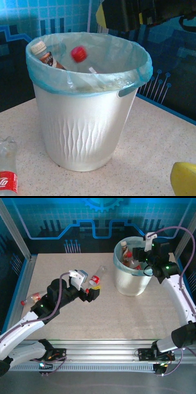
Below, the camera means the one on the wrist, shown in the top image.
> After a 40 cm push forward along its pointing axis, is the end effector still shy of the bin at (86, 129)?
No.
